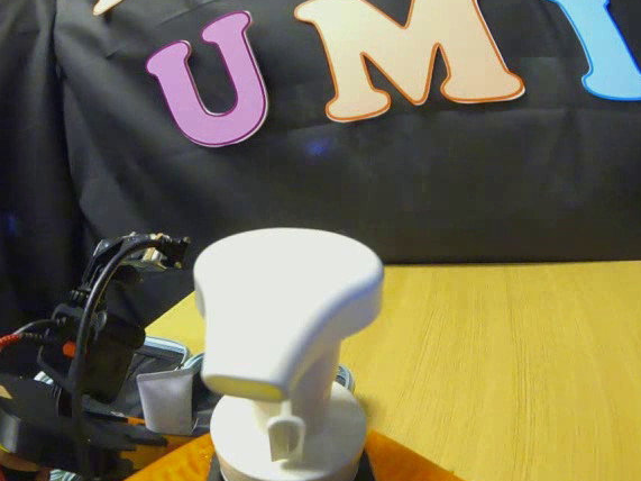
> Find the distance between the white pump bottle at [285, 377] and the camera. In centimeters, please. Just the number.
6.0
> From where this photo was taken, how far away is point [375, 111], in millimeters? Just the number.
610
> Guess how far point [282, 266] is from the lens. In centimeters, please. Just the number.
7.7
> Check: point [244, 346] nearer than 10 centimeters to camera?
Yes.
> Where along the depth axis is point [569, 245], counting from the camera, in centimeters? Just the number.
58.6
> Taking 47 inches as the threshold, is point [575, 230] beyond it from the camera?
No.
